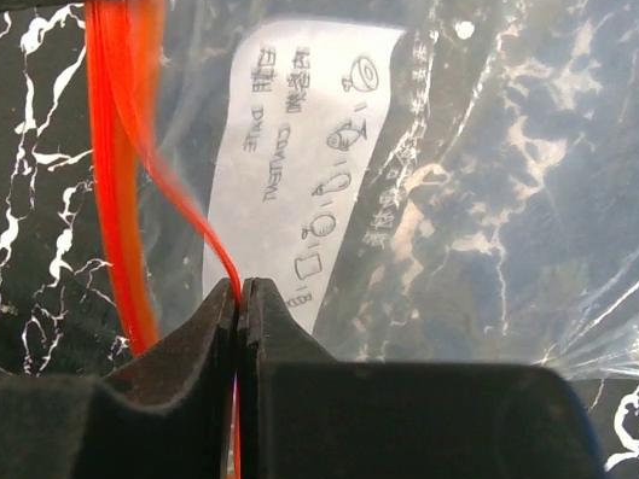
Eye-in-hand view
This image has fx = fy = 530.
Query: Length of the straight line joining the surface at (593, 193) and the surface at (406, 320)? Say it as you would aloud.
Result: One hundred four millimetres
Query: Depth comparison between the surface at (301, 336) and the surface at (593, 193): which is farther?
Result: The surface at (593, 193)
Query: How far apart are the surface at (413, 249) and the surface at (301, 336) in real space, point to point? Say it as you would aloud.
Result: One hundred seventy millimetres
